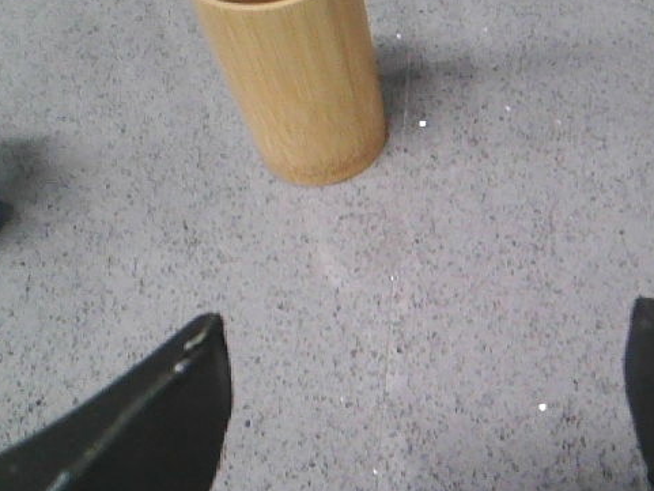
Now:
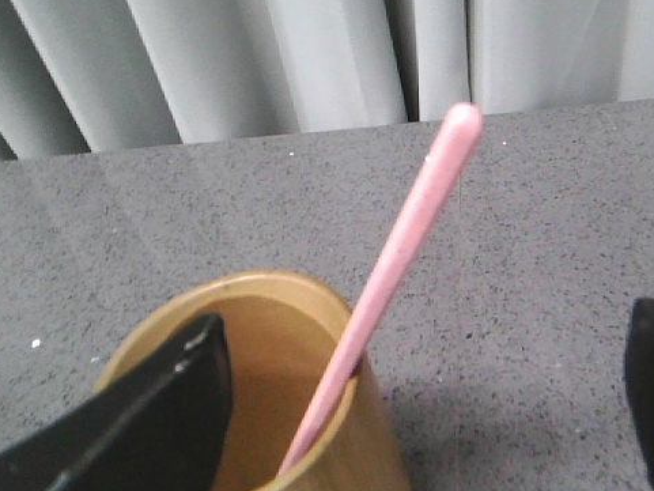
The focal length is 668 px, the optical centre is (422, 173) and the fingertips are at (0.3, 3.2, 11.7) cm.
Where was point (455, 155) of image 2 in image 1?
out of view
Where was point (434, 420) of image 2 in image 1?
[392, 59]
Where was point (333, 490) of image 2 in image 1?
[337, 22]
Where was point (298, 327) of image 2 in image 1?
out of view
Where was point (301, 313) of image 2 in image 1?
out of view
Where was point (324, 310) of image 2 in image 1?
out of view
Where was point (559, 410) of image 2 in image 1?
[481, 54]
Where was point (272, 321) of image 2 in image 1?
out of view
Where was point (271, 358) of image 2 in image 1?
out of view
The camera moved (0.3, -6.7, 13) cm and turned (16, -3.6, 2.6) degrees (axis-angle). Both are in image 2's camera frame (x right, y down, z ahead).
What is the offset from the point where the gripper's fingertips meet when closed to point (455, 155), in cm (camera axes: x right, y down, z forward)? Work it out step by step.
Match in image 1: out of view, so can't triangulate
Depth ≈ 13.2 cm
Right of the camera = (x - centre x) * depth / focal length = (455 - 422) * 13.2 / 668 = 0.7 cm
Down from the camera = (y - centre y) * depth / focal length = (155 - 173) * 13.2 / 668 = -0.4 cm
From the fingertips = (right, down, depth) - fingertips = (0.7, -0.4, 13.2) - (0.3, 3.2, 11.7) = (0.4, -3.6, 1.5) cm
Is that point where the fingertips would close? no
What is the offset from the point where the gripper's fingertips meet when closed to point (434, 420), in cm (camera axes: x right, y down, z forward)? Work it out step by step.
Match in image 1: (392, 59)
Lens distortion: small
Without the rotation = (392, 59) rotated by (-16, 3.6, -2.6) degrees = (433, 247)
Parallax in y = 247 - 420 = -173 px
Pixels from centre = 247 - 173 = 74 px
Depth = (focal length * move down - pixels from centre * move ahead) / parallax = (668 * (-6.7) - 74 * 13) / (-173) = (-4475.6 - 962) / (-173) = -5437.6 / (-173) = 31.4 cm
Right of the camera = (x - centre x) * depth / focal length = (434 - 422) * 31.4 / 668 = 0.6 cm
Down from the camera = (y - centre y) * depth / focal length = (420 - 173) * 31.4 / 668 = 11.6 cm
From the fingertips = (right, down, depth) - fingertips = (0.6, 11.6, 31.4) - (0.3, 3.2, 11.7) = (0.3, 8.4, 19.7) cm
Is that point where the fingertips would close? no
